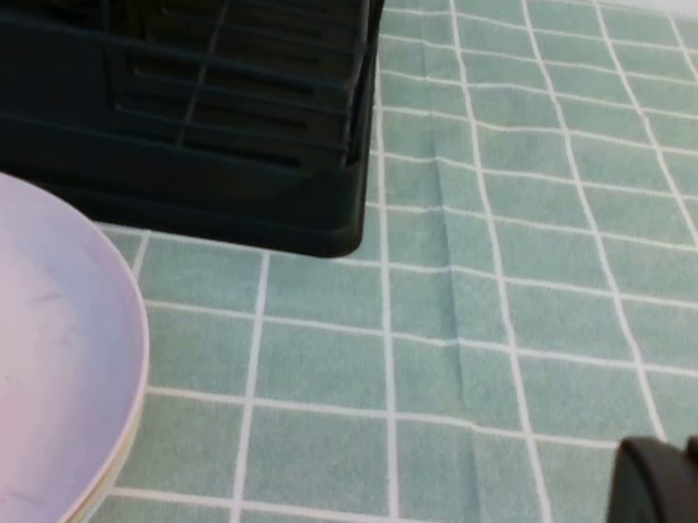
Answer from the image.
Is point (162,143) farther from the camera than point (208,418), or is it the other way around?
point (162,143)
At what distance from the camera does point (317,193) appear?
14.6 in
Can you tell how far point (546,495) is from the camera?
12.3 in
